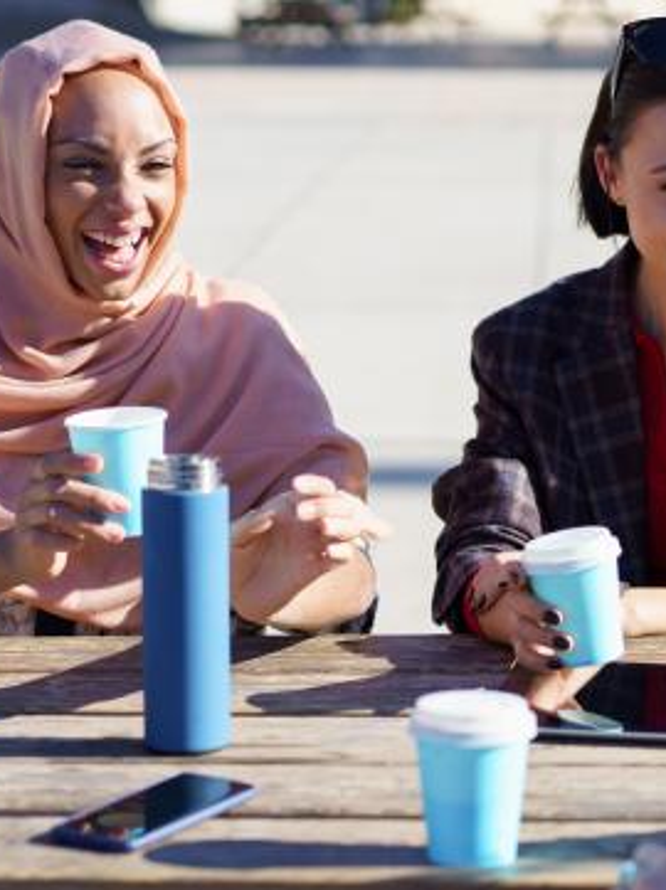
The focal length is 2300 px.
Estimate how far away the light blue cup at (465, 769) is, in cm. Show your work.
Opposite edges: (473, 689), (473, 869)
True size across the line of sight ≈ 16.9 cm
Size in the image = 869 − 689 = 180 px
Distance = focal length × true size / size in the image = 2300 × 16.9 / 180 = 215.9 cm
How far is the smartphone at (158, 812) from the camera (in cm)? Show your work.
Opposite edges: (37, 840), (254, 787)
True size across the line of sight ≈ 22.4 cm
Size in the image = √((254 − 37)² + (840 − 787)²) = 223 px
Distance = focal length × true size / size in the image = 2300 × 22.4 / 223 = 231.0 cm
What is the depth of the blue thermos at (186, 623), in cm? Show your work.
Opposite edges: (184, 455), (188, 753)
True size across the line of sight ≈ 31.5 cm
Size in the image = √((188 − 184)² + (753 − 455)²) = 298 px
Distance = focal length × true size / size in the image = 2300 × 31.5 / 298 = 243.1 cm
